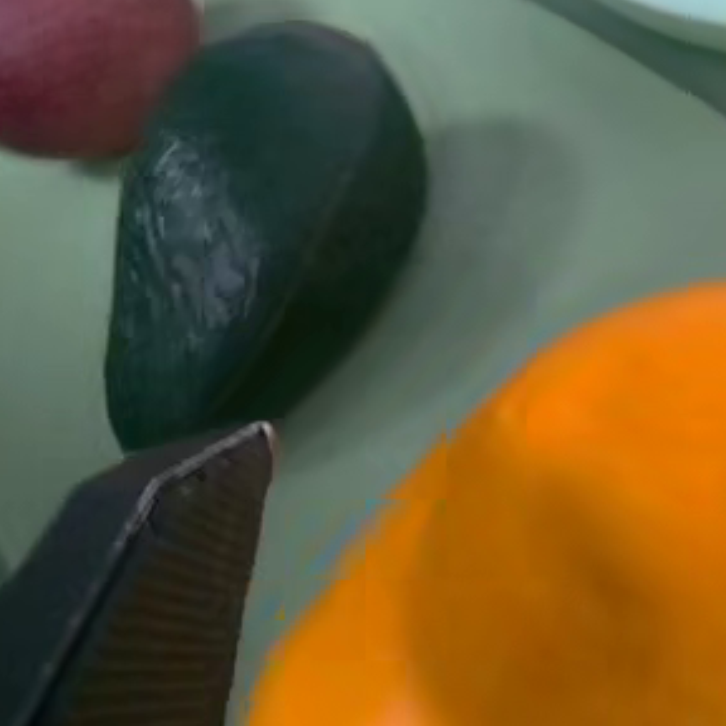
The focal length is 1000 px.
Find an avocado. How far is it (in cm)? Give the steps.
Position in the image: (270, 207)
Edges: (119, 228), (408, 252)
Span in the image = sqrt((408 - 119)^2 + (252 - 228)^2) = 290 px
Actual span ≈ 5.2 cm
Depth = focal length * actual span / span in the image = 1000 * 5.2 / 290 = 17.9 cm
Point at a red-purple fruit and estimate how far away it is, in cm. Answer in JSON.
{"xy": [54, 18], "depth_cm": 21.4}
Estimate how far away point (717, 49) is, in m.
0.219
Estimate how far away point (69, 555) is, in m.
0.067
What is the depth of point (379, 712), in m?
0.121
